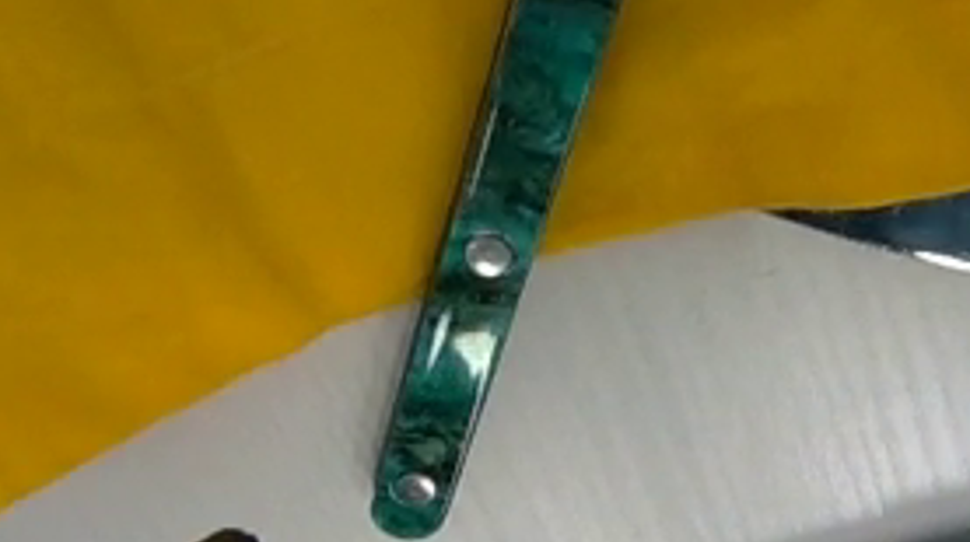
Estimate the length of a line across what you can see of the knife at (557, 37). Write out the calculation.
True span ≈ 1.2 cm
Edge pixels: (506, 22), (604, 51)
Apparent span = sqrt((604 - 506)^2 + (51 - 22)^2) = 102 px
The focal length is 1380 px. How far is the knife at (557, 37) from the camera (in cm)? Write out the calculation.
Distance = focal length * true span / apparent span = 1380 * 1.2 / 102 = 16.2 cm
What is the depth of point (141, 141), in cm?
17.4
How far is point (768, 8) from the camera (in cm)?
16.7
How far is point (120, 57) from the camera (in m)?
0.168
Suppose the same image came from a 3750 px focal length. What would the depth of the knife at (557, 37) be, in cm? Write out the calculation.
Distance = focal length * true span / apparent span = 3750 * 1.2 / 102 = 44.1 cm
